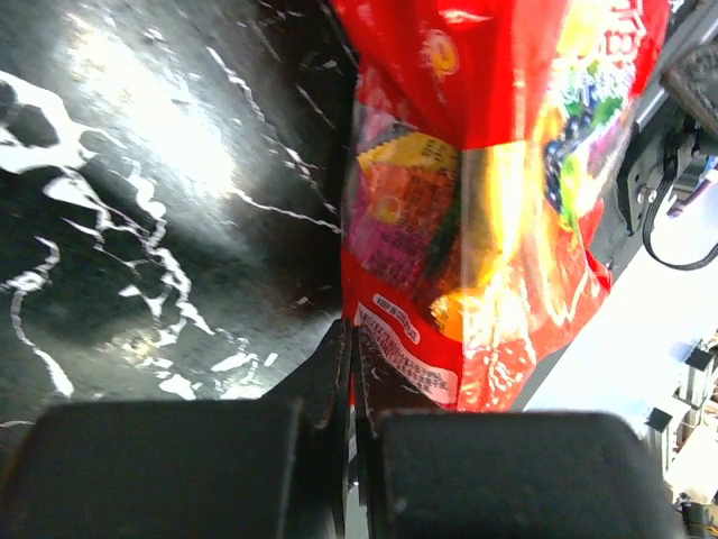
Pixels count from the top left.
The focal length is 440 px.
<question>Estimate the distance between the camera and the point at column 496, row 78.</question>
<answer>The point at column 496, row 78 sits about 9.6 cm away.</answer>
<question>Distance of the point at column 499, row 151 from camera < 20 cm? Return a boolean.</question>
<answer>true</answer>
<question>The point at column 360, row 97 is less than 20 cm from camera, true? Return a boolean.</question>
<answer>true</answer>
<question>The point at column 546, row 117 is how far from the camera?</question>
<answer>12.0 cm.</answer>
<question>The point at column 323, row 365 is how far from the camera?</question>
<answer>Its depth is about 10.1 cm.</answer>
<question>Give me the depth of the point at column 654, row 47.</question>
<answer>14.0 cm or so.</answer>
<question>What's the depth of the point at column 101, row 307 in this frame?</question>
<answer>The depth is 13.0 cm.</answer>
